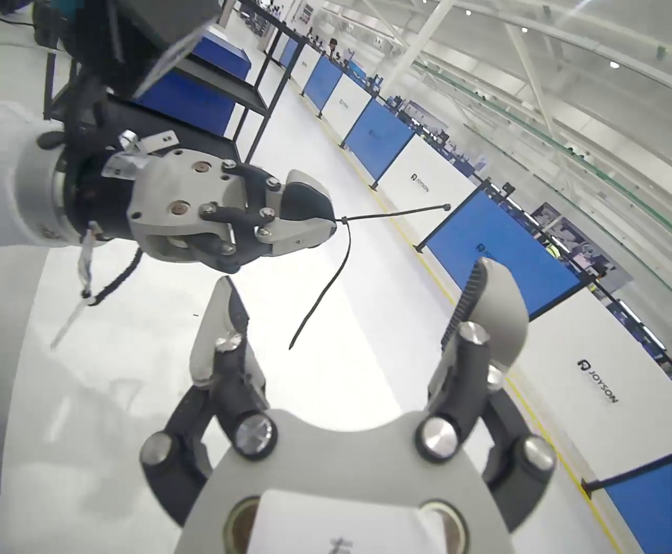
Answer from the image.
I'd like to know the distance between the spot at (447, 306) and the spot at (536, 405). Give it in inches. About 48.5 in apart.
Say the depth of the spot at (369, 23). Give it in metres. Looks like 5.402 m.
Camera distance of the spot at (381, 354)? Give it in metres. Roughly 1.731 m from the viewpoint.
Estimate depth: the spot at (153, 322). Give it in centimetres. Approximately 37.7 cm.
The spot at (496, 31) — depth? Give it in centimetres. 466.6 cm or so.
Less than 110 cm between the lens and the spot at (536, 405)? nope
